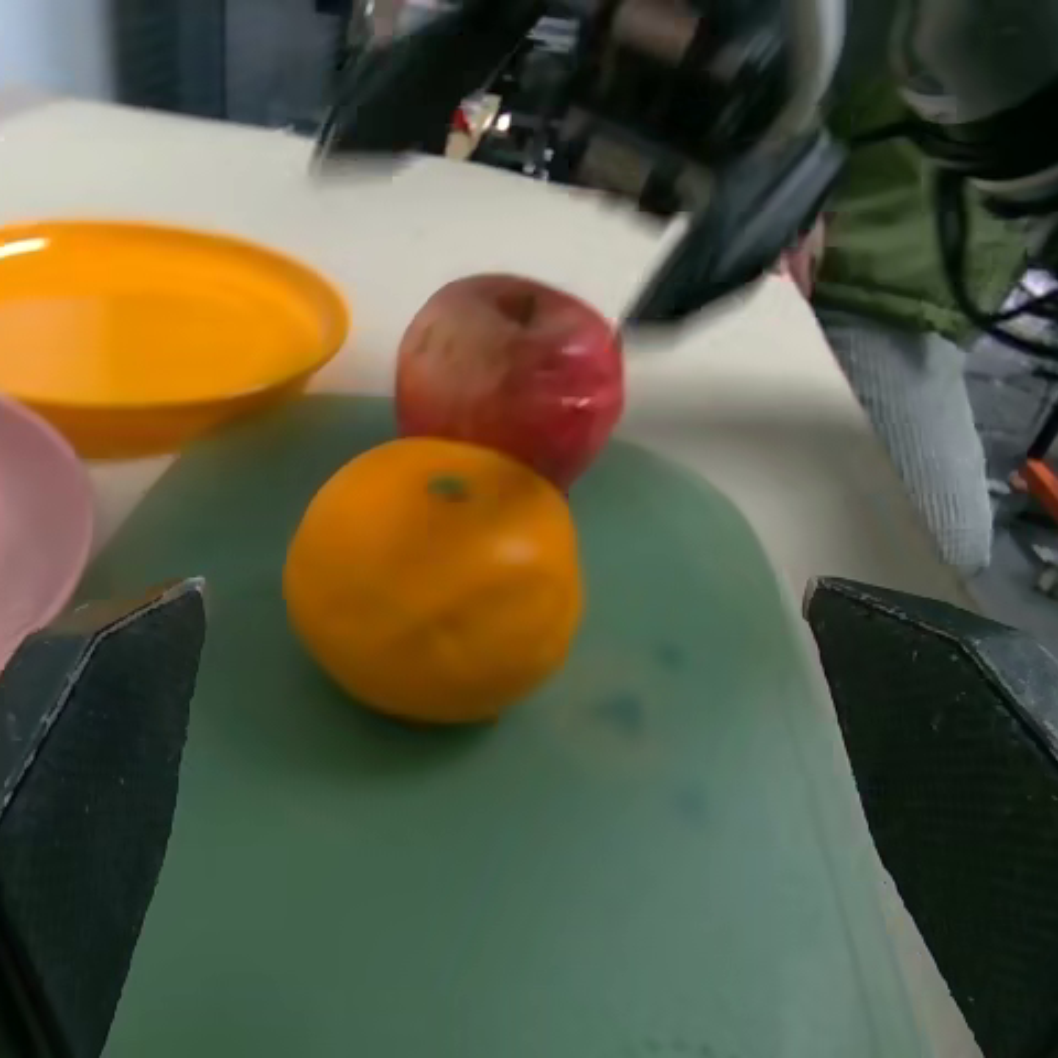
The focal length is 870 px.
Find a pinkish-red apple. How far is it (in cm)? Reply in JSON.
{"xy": [510, 375], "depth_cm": 26.3}
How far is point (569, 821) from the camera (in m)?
0.202
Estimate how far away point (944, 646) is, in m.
0.075
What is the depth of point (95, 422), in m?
0.298
